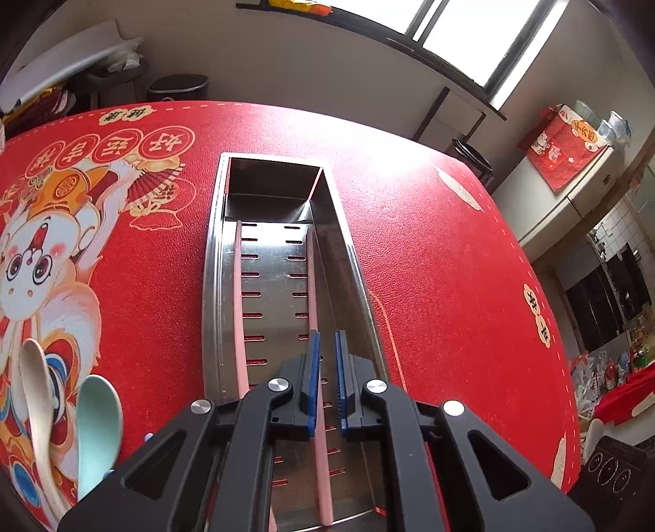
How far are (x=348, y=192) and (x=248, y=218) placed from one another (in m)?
0.121

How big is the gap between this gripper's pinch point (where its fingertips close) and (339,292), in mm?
49

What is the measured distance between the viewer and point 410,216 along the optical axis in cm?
28.8

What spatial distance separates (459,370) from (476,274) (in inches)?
5.51

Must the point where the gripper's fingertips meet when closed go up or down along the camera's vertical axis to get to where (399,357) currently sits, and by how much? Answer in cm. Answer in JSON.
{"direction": "down", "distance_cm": 3.1}

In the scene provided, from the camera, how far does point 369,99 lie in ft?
3.180

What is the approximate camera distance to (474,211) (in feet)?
1.236

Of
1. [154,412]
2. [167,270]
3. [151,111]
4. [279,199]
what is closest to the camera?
[154,412]

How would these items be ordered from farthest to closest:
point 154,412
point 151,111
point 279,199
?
1. point 151,111
2. point 279,199
3. point 154,412

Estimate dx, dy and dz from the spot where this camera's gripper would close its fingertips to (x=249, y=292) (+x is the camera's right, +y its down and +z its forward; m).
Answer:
(-0.053, -0.021, 0.040)

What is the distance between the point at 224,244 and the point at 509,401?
0.320 metres

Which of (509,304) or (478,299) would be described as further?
(509,304)

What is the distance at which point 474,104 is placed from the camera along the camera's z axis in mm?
992

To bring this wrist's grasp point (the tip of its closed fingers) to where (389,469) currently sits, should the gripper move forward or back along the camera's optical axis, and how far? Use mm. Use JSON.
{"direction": "back", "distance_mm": 81}

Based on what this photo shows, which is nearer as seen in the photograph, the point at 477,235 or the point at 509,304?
the point at 509,304

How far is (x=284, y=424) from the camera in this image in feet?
0.215

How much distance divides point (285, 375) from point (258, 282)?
0.100 m

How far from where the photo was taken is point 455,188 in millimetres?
397

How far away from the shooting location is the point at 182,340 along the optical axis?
0.137 meters

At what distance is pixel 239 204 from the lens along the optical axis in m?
0.209

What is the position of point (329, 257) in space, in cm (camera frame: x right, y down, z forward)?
(0.3, -1.2, 19.1)

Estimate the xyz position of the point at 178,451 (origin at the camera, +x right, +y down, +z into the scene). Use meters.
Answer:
(-0.043, 0.053, 0.050)

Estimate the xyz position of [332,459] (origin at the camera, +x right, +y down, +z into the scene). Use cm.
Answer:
(0.4, 11.7, 12.6)

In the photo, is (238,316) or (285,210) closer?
(238,316)

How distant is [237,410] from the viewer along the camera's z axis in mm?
68

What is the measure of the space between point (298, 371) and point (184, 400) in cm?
8.8

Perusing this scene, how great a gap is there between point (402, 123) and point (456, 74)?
480 mm
